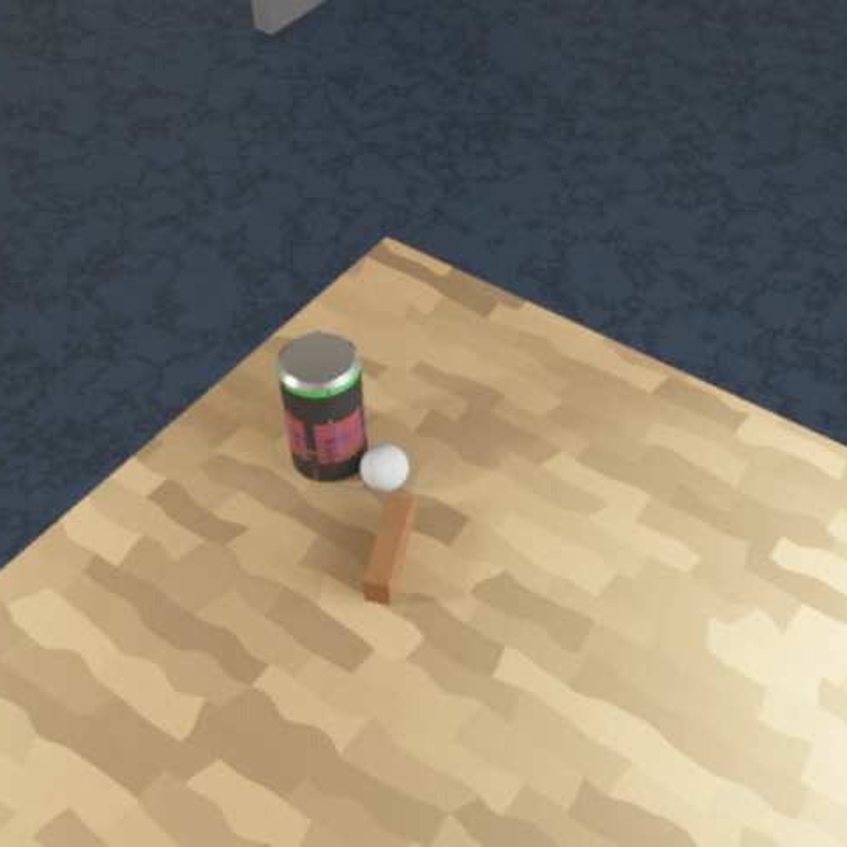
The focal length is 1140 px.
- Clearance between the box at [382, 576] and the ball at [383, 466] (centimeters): 1.5
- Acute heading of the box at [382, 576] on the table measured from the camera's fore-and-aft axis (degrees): 14
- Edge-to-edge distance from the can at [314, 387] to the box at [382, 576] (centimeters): 5.0
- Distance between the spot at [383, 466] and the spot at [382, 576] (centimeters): 10.3
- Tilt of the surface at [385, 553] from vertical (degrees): 89
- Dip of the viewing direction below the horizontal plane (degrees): 48
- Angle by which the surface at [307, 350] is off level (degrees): 0
